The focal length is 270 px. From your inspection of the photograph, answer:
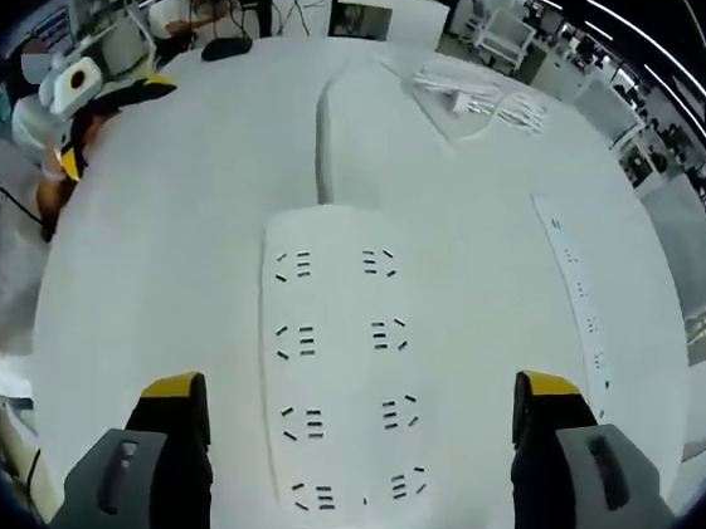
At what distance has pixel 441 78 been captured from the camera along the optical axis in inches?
10.98

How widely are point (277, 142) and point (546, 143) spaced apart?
1.367ft

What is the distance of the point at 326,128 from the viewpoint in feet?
0.804

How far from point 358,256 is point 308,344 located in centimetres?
5.7

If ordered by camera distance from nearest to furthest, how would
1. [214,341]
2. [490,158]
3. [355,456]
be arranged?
[355,456] < [214,341] < [490,158]

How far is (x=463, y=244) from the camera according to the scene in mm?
205

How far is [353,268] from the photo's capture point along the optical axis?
15.1cm

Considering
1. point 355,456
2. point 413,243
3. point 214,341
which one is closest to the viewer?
point 355,456

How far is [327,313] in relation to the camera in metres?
0.138

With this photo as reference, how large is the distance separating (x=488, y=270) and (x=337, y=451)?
0.173 m

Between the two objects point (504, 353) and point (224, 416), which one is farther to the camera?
point (504, 353)

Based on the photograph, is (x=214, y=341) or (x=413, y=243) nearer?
(x=214, y=341)

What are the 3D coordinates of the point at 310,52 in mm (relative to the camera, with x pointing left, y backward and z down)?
(76, -340, -359)

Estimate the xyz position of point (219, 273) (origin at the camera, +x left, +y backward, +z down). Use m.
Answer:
(0.093, -0.169, 0.006)

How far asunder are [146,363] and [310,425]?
124 millimetres

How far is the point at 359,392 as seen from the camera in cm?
12.2

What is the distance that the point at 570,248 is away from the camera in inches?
8.99

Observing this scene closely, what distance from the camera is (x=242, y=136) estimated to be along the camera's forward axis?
0.229m

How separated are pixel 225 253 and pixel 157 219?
0.081m

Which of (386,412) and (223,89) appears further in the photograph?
(223,89)

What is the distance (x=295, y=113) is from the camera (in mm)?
252

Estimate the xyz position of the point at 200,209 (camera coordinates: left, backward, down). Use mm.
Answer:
(124, -189, -45)

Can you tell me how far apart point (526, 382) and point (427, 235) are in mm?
140
